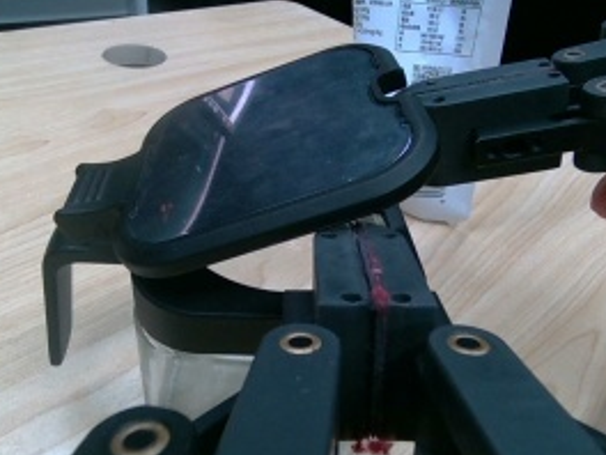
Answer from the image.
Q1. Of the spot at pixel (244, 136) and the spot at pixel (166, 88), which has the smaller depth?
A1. spot at pixel (244, 136)

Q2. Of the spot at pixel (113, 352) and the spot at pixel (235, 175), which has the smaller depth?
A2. spot at pixel (235, 175)

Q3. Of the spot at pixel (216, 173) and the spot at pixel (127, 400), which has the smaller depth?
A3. spot at pixel (216, 173)

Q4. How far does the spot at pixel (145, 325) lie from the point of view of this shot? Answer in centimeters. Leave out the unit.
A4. 11

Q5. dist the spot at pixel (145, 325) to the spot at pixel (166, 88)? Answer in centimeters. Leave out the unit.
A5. 30

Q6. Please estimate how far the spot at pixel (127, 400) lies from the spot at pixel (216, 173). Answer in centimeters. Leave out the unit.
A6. 11

